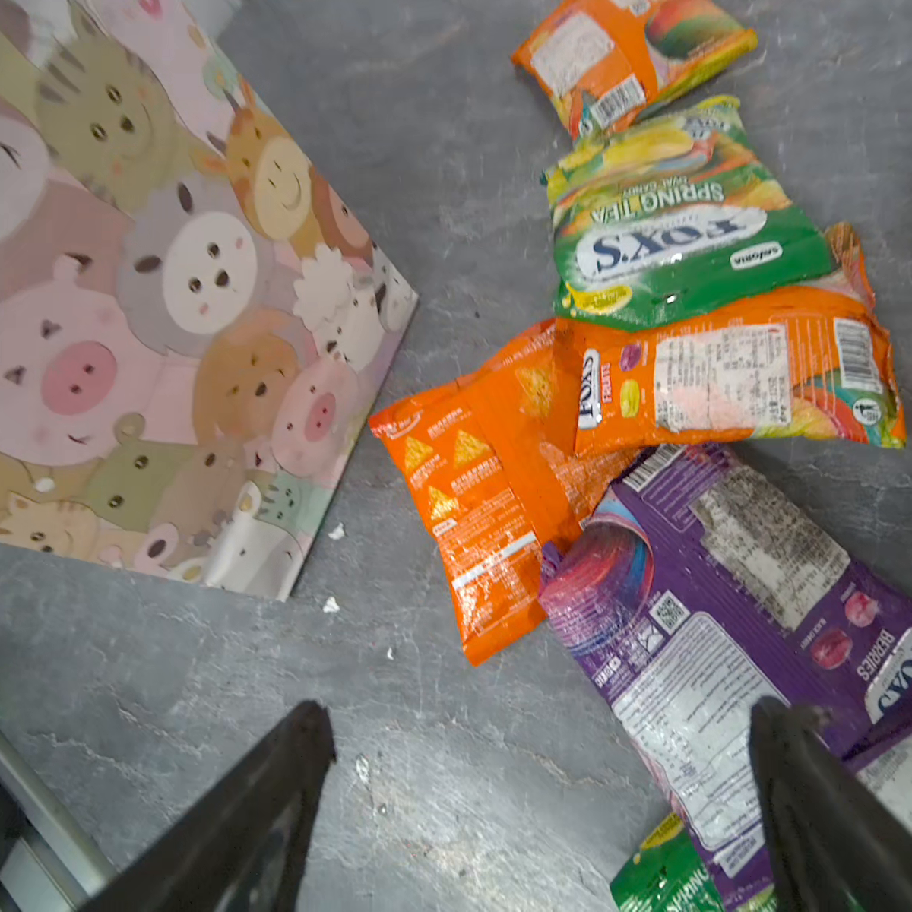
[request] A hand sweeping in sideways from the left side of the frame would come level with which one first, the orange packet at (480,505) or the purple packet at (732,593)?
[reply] The orange packet.
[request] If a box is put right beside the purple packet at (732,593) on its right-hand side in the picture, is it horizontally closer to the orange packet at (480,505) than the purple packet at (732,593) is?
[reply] No.
